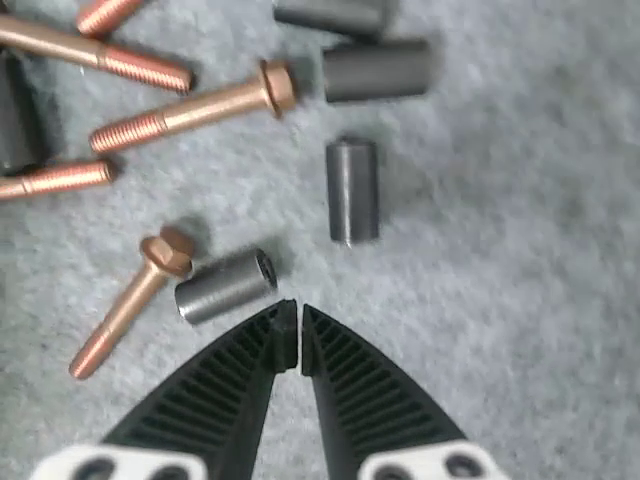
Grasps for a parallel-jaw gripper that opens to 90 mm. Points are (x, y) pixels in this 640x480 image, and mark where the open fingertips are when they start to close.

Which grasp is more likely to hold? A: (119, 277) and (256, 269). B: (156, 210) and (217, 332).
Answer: B

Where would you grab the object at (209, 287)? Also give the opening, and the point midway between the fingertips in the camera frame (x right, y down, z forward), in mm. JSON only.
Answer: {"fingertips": [[136, 201], [202, 349]], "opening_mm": 63, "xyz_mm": [-61, 15, 173]}

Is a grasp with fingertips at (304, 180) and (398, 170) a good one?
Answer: Yes

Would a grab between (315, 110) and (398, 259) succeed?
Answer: No

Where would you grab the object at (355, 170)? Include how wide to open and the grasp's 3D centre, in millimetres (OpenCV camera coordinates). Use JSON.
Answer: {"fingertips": [[298, 193], [408, 186]], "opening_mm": 40, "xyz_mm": [9, -18, 164]}

